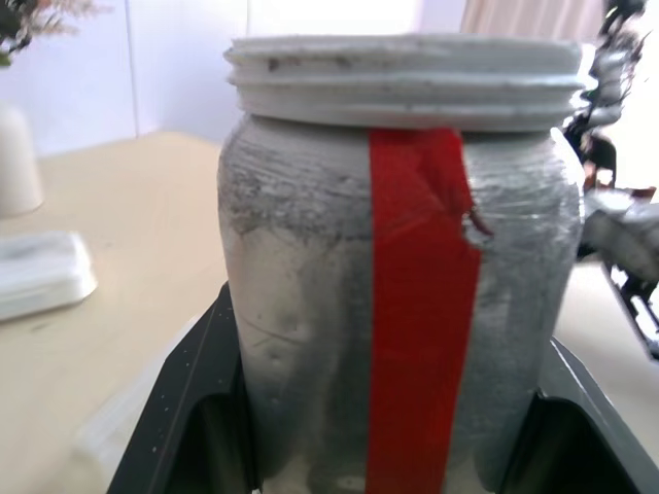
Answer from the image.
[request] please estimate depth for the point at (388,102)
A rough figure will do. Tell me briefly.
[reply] About 5 centimeters from the camera.
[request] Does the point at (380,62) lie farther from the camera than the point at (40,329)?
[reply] no
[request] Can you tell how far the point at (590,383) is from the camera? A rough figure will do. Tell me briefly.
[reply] Estimated at 6 centimeters.
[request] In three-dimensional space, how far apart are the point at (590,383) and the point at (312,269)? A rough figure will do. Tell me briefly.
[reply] Best guess: 5 centimeters.
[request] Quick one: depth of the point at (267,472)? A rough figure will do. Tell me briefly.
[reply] That's 7 centimeters.
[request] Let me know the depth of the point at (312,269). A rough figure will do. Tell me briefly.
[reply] It's about 6 centimeters away.
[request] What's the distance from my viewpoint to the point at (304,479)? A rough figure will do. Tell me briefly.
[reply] Somewhere near 6 centimeters.
